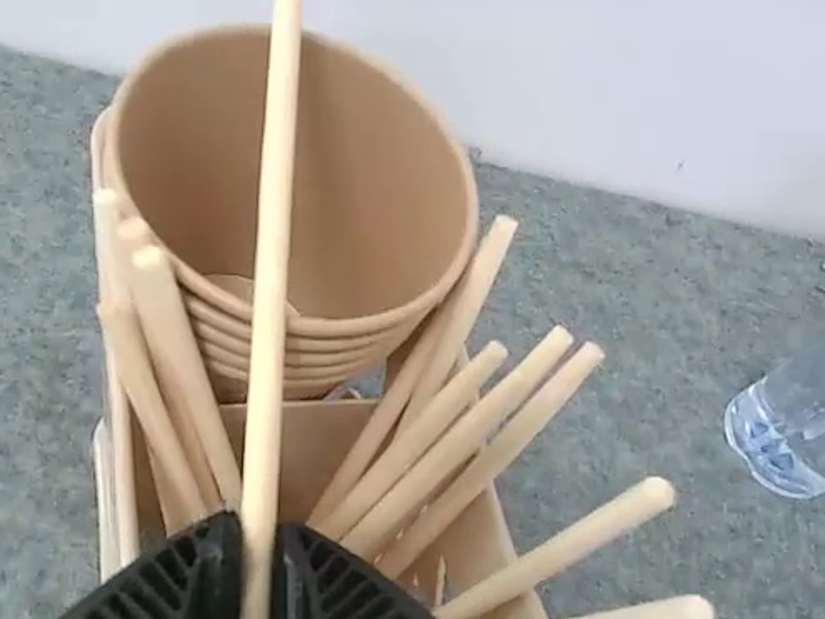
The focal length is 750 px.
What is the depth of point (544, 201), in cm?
41.7
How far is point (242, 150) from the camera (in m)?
0.183
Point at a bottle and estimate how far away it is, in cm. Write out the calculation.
Location: (779, 419)
Edge pixels: (778, 366), (778, 493)
Span in the image = 493 - 366 = 127 px
Physical span: about 6.1 cm
Depth = focal length * physical span / span in the image = 750 * 6.1 / 127 = 36.0 cm
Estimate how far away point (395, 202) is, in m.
0.179
